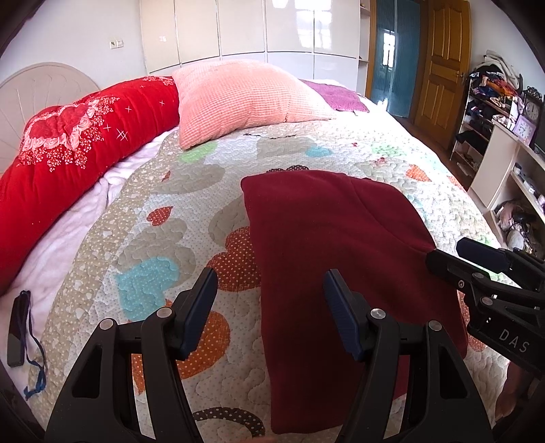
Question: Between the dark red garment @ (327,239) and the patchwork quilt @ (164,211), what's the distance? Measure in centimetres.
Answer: 25.0cm

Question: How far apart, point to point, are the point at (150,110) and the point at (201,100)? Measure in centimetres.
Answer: 19.7cm

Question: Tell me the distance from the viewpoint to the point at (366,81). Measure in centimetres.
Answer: 187.2cm

